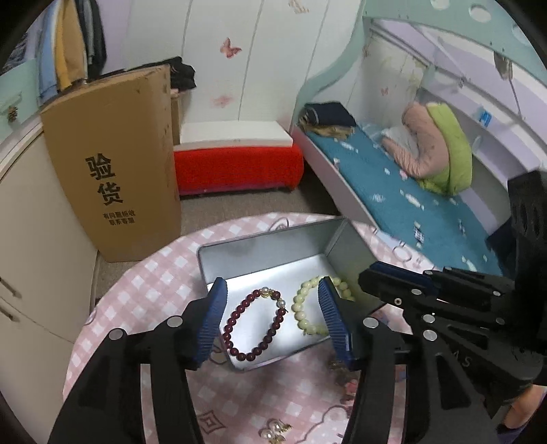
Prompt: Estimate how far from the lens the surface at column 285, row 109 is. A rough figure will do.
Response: ~132 cm

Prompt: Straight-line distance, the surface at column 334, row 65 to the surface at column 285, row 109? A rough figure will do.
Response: ~49 cm

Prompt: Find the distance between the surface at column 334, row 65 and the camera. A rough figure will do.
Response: ~109 cm

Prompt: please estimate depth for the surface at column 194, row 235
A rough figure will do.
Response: ~24 cm

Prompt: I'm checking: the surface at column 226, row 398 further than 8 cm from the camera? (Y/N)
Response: Y

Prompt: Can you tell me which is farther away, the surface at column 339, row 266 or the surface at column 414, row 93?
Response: The surface at column 414, row 93

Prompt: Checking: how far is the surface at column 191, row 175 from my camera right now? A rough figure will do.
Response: ~109 cm

